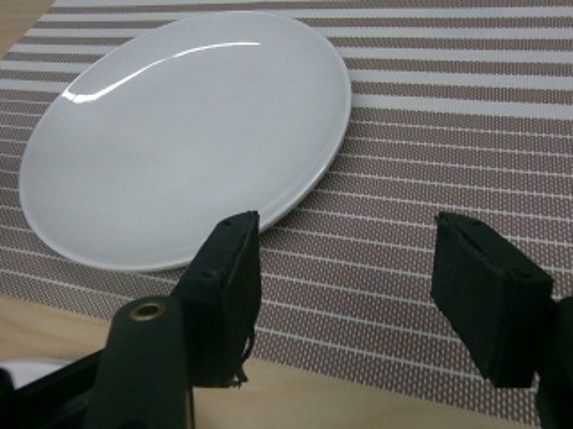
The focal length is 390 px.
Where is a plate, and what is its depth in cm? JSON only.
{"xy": [187, 138], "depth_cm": 24.1}
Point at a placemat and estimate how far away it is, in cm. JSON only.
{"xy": [475, 142], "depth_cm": 20.7}
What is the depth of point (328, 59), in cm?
23.7
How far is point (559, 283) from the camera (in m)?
0.162
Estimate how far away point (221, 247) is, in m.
0.081
